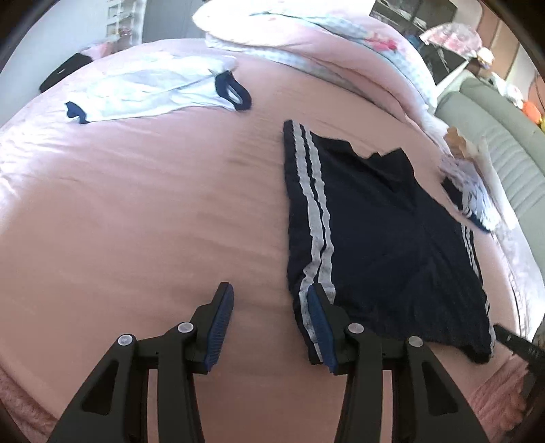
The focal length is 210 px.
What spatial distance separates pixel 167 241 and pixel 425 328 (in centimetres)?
23.5

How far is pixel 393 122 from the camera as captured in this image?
1.698 feet

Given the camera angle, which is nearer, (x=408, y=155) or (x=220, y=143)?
(x=220, y=143)

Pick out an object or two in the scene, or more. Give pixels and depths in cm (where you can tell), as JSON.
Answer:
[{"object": "grey sofa", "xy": [504, 143]}, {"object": "pink bed sheet", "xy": [153, 222], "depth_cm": 14.3}, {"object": "duvet", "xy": [307, 37]}]

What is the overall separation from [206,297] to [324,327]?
0.076m

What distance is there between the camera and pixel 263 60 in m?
0.561

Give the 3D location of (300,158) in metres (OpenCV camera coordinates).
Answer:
(0.031, -0.075, 0.205)

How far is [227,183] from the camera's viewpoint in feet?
0.596

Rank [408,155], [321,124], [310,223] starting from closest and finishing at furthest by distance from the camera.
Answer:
[310,223] < [321,124] < [408,155]

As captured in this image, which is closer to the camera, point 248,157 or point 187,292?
point 187,292

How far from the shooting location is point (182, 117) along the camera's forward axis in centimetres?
22.9

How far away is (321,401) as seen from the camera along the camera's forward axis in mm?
101

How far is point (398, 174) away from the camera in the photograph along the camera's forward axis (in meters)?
0.239

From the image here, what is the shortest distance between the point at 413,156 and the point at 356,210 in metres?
0.350

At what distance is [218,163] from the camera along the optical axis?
19.4 cm

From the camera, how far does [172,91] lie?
0.819 ft

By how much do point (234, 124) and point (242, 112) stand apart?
44 millimetres

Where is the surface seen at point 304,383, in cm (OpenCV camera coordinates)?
(2.2, 9.6, 10.7)
